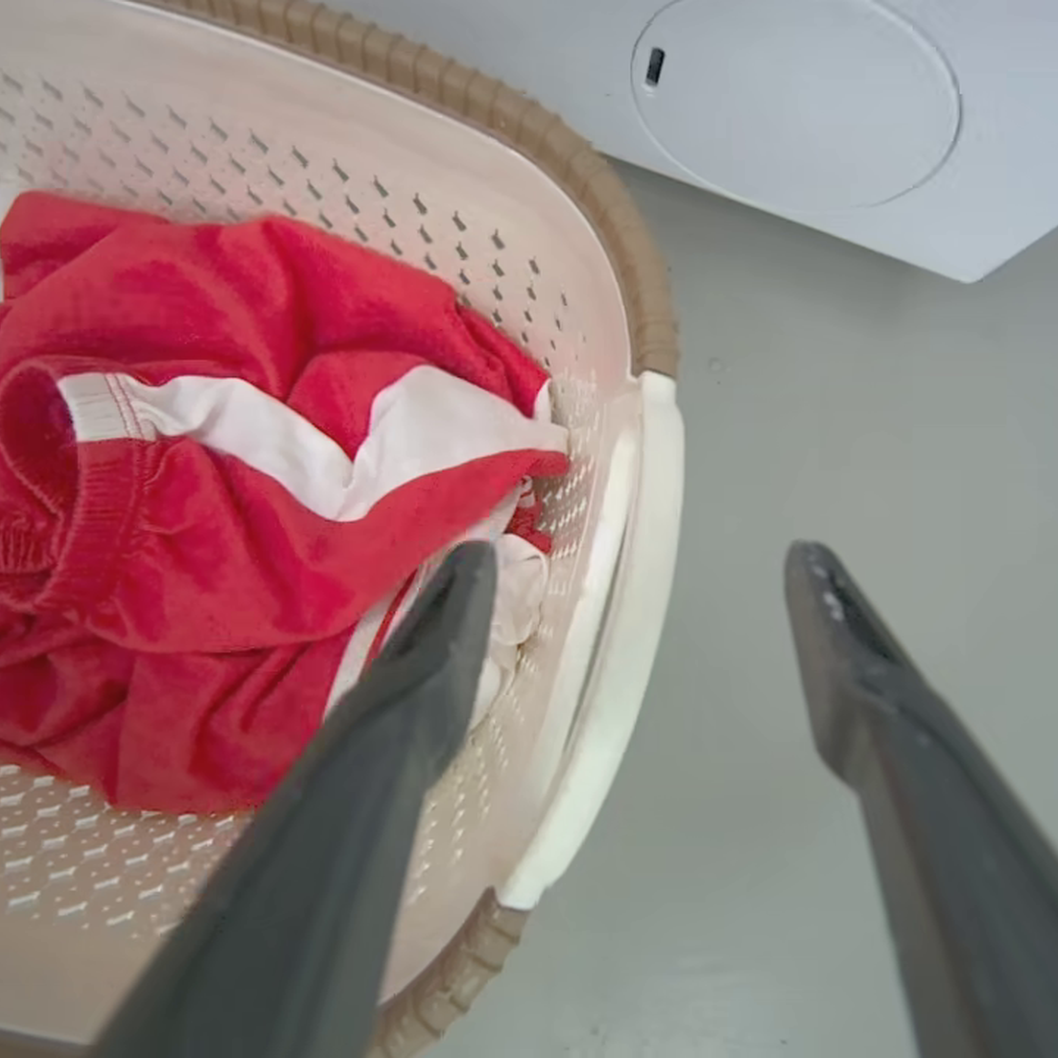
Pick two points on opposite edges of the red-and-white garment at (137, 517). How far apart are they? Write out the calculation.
Physical span ≈ 19.6 cm
Opposite edges: (51, 770), (238, 226)
Span in pixels = √((238 - 51)² + (770 - 226)²) = 575 px
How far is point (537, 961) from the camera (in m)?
0.301
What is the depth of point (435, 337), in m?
0.257
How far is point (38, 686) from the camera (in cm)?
24.7
